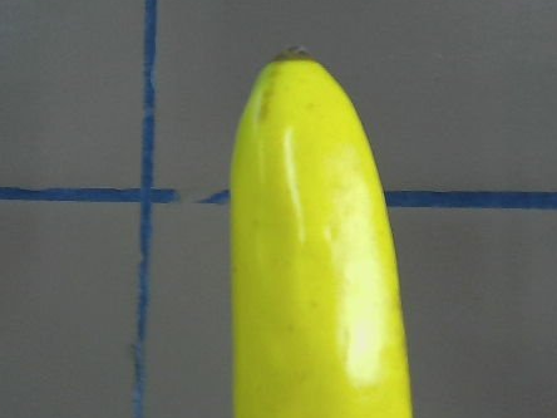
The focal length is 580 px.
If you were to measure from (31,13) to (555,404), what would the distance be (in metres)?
0.46

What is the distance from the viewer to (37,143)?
1.477ft

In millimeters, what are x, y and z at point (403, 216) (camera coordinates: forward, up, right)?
(366, -5, 78)

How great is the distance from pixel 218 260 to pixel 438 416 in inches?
6.72

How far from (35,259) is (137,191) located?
102mm

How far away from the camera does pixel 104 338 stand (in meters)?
0.42

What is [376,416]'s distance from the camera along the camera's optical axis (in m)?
0.11

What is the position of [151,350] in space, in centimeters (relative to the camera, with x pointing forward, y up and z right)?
(41.3, -10.1, -9.1)

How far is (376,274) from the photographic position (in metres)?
0.12

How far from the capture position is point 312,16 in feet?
1.28

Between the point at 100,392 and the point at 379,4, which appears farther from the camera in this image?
the point at 100,392

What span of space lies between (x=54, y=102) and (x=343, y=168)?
38.0cm

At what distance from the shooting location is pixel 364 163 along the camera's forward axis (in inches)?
5.20

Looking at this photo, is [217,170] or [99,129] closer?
[217,170]

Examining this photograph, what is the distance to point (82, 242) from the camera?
1.424ft

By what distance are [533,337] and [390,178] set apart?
124mm

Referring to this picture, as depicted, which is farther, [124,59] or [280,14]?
[124,59]

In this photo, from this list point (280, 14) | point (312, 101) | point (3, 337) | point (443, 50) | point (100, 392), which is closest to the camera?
point (312, 101)

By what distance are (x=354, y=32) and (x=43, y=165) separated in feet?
0.84

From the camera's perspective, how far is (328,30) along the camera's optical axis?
386 mm

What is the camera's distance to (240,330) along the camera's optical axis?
12.5cm

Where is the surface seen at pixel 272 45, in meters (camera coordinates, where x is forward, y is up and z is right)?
(0.396, 0.112, -0.004)

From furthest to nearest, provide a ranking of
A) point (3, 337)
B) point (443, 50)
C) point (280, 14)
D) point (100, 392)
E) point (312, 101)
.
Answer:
point (3, 337) > point (100, 392) > point (280, 14) > point (443, 50) > point (312, 101)
